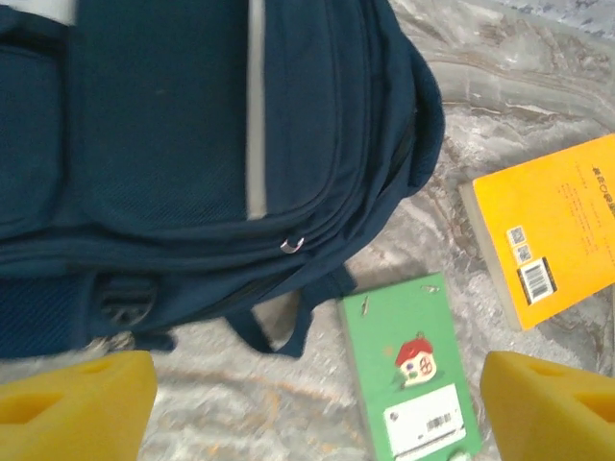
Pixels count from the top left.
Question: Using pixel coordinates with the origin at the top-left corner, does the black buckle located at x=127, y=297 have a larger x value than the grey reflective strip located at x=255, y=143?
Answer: no

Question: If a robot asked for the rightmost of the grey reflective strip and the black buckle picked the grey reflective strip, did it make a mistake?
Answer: no

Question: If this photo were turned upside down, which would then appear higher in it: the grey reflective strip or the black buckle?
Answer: the black buckle

